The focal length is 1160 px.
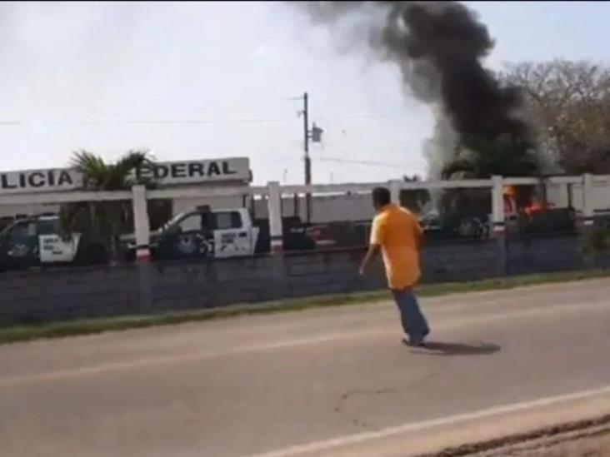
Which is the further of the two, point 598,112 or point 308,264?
point 308,264

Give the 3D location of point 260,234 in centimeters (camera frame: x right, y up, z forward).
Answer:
(-91, -12, 2372)

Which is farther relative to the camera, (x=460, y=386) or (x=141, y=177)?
(x=141, y=177)

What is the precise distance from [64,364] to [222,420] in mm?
3545

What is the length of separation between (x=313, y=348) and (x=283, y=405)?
104 inches

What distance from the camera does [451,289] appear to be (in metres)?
18.5

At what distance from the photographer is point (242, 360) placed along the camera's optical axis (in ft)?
33.7

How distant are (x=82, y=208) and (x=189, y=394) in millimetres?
11843

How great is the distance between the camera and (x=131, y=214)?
19938 mm

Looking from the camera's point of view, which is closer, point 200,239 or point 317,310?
point 317,310

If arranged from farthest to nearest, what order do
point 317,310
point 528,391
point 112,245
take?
point 112,245, point 317,310, point 528,391

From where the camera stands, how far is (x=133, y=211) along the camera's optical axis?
1969 centimetres

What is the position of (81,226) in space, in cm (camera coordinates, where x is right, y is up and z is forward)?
(-387, 4, 2008)

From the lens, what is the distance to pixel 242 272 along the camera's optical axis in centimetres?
1966

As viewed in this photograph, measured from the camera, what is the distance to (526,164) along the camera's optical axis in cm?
2430

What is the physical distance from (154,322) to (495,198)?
987 cm

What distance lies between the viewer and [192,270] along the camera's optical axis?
19.2 metres

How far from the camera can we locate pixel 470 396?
27.7 ft

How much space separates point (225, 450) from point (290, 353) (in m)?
3.53

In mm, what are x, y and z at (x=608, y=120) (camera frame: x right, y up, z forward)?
(3915, 1396, 14969)

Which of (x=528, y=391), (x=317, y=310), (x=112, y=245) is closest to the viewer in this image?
(x=528, y=391)

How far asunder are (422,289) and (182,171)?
10.8 m

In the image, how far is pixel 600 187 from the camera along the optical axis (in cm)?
2159
